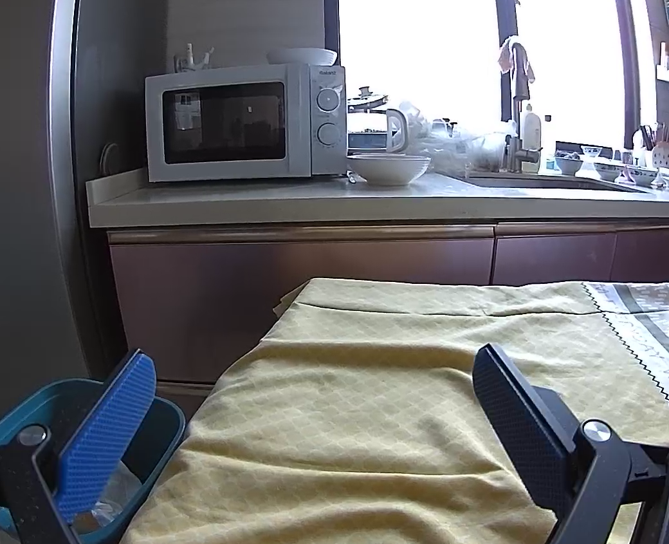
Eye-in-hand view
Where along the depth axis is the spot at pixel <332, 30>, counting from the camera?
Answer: 111.2 centimeters
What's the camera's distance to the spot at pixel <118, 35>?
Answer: 66.7 centimeters
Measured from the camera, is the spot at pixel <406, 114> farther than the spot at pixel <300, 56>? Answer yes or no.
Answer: yes
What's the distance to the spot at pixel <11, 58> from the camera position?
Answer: 42.4 centimeters
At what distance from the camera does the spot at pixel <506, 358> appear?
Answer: 10.1 centimeters
